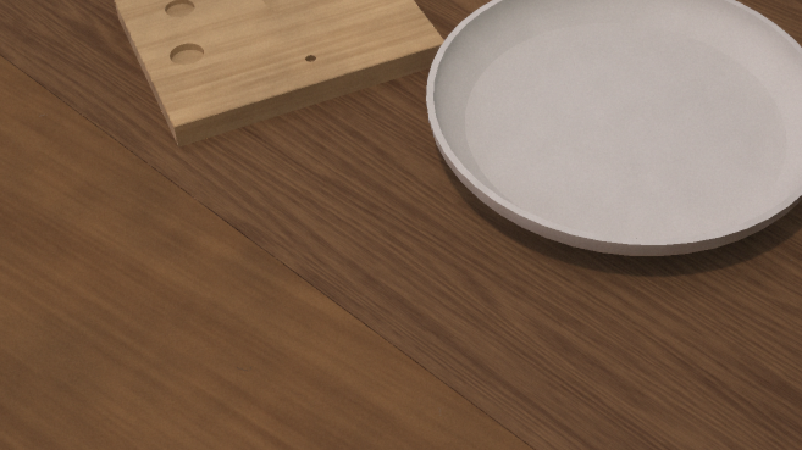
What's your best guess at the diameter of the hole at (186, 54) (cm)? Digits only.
1.8
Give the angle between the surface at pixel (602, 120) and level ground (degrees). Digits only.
0
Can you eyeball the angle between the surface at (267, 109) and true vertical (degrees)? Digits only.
0
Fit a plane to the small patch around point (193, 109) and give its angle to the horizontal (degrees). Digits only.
0
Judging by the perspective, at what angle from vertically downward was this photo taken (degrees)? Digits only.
42
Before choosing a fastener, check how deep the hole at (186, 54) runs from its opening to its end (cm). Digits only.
0.4
